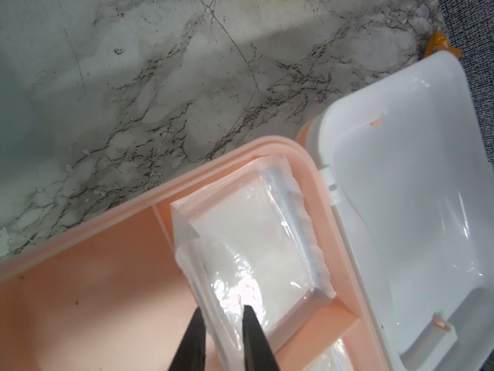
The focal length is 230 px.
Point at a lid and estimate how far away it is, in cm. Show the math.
Pixel: (395, 146)
Endpoints: (374, 83), (482, 362)
Span in pixels = √((482 − 374)² + (362 − 83)²) = 299 px
Physical span ≈ 19.5 cm
Distance from the camera = focal length × physical span / span in pixels = 230 × 19.5 / 299 = 15.0 cm
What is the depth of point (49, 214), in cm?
18.7
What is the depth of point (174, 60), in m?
0.216
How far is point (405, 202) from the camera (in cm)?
16.3
